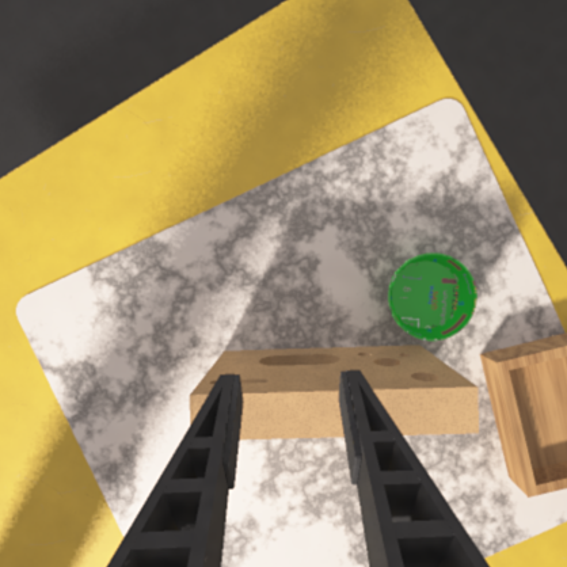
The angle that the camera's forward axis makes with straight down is 5°.
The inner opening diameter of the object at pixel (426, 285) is 8 cm.
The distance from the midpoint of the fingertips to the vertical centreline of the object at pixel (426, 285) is 12 cm.
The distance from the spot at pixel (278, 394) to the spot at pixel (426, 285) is 18 cm.
